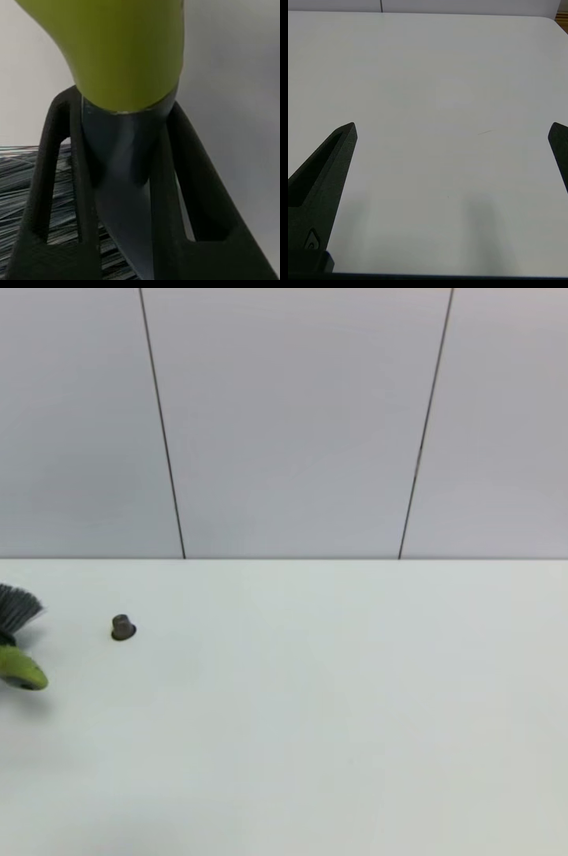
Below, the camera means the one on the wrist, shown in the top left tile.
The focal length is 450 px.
From the surface at (272, 7), how far is the surface at (274, 136) (inches)? Format: JSON

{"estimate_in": 2}

please estimate depth for the surface at (31, 128)
Report lengths in inches. Format: JSON

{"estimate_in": 9}

Can you see whether the surface at (274, 136) or the surface at (272, 7) is farther from the camera? Format: JSON

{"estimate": "surface at (274, 136)"}

